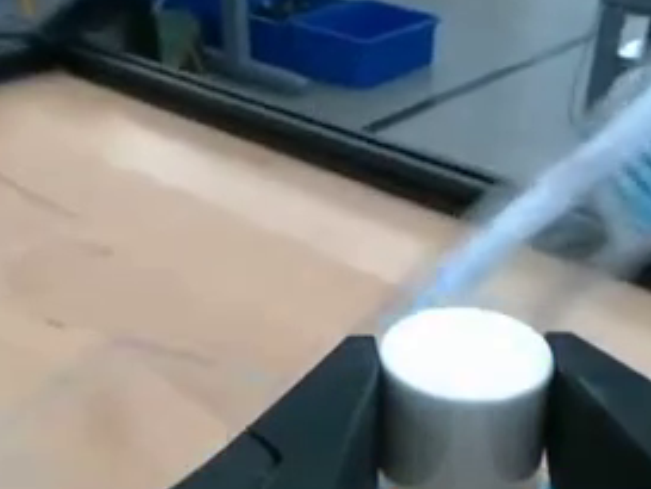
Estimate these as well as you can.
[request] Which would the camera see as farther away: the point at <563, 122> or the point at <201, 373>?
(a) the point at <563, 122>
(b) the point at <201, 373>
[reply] (a)
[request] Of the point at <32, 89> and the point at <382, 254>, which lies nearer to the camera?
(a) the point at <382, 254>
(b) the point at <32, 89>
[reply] (a)
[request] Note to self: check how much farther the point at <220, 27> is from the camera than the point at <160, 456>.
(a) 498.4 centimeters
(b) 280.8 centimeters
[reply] (b)
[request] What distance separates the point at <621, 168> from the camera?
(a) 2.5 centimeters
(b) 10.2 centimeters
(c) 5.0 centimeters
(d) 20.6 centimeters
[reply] (b)
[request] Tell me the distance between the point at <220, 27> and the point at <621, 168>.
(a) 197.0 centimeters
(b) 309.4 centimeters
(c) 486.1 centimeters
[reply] (b)
